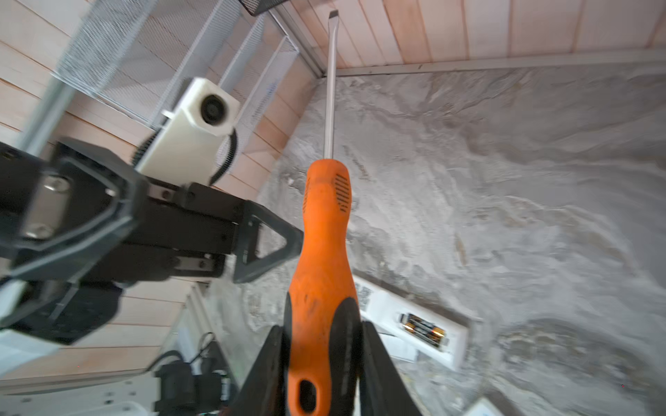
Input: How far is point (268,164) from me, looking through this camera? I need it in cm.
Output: about 74.7 cm
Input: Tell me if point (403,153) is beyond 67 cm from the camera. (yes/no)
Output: no
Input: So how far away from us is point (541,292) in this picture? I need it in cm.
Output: about 26.2 cm
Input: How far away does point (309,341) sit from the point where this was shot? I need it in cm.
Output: about 7.6 cm
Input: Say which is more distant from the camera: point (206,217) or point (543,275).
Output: point (543,275)
